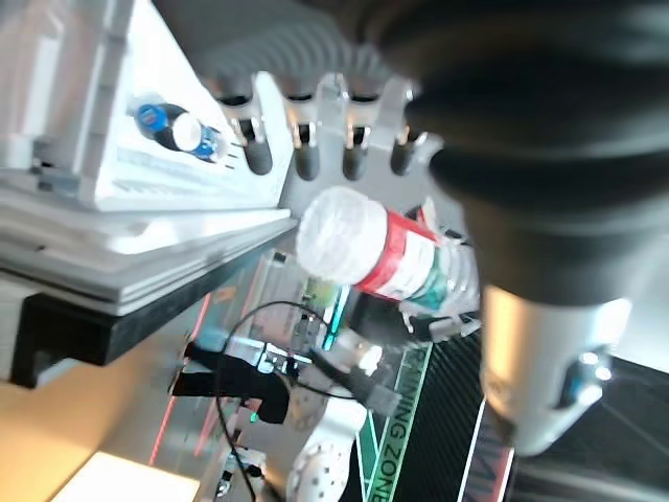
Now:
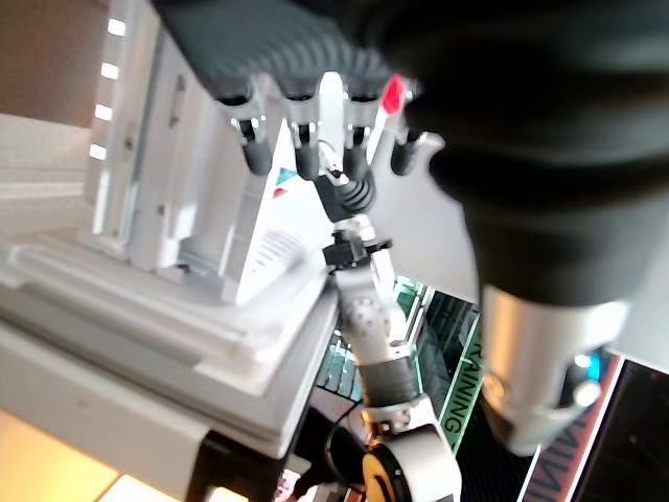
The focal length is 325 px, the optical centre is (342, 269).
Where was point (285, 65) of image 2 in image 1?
on the gripper
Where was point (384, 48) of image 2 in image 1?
on the gripper
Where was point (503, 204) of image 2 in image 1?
on the gripper
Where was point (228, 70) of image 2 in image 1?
on the gripper
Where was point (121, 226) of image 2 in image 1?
out of view
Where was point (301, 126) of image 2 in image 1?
on the gripper
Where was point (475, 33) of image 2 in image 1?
on the gripper
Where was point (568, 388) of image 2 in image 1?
on the gripper
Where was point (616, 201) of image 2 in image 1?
on the gripper
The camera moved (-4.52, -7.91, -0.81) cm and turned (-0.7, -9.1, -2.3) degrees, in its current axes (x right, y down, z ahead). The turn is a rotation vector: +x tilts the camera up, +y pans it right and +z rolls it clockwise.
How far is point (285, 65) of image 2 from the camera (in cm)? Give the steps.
In image 1: it moves with the camera, so can't triangulate
Depth by eye ≈ 9.2 cm
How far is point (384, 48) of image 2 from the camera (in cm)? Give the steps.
In image 1: it moves with the camera, so can't triangulate
Depth by eye ≈ 6.4 cm
